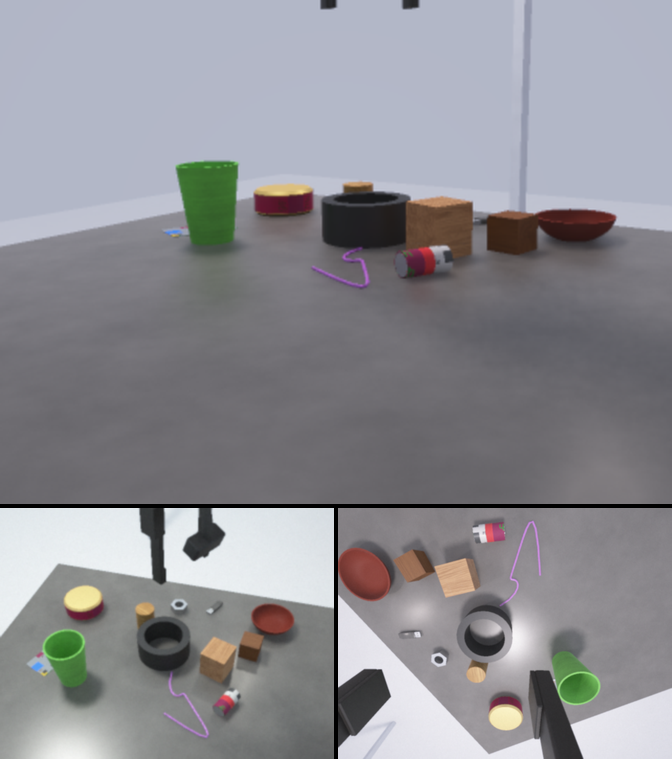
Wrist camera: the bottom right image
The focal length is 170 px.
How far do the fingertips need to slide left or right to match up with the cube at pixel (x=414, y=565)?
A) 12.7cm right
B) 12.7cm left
B)
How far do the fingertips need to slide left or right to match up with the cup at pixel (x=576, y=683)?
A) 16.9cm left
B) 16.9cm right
B)
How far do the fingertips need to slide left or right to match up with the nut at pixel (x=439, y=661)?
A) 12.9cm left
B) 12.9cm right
A)
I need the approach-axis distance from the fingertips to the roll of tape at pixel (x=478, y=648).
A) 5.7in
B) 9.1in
B)
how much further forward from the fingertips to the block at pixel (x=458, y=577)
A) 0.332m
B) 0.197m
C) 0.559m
B)
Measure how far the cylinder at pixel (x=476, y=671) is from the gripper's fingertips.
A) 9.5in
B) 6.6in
A)
